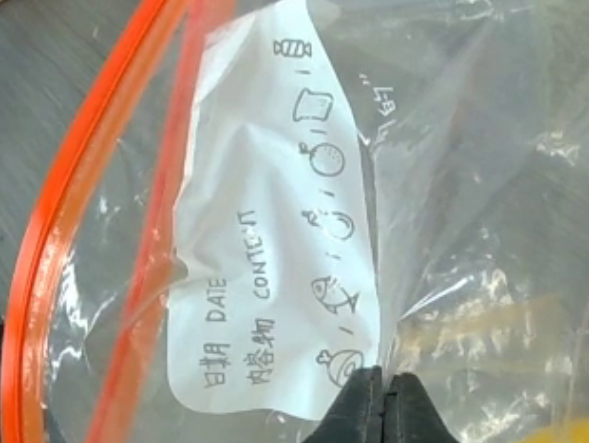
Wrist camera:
[INFO] point x=375, y=402 compared to point x=310, y=71, nearer: Point x=375, y=402
[INFO] measured distance point x=105, y=54 to point x=375, y=402: 0.39 m
[INFO] far object point x=458, y=168 vs point x=236, y=227: Point x=458, y=168
[INFO] closest between point x=105, y=54 and point x=489, y=135: Point x=489, y=135
[INFO] distance from point x=489, y=135 to point x=310, y=71: 0.08 m
[INFO] distance between point x=236, y=227 and point x=287, y=299: 0.02 m
[INFO] point x=287, y=299 z distance from camera: 0.18 m
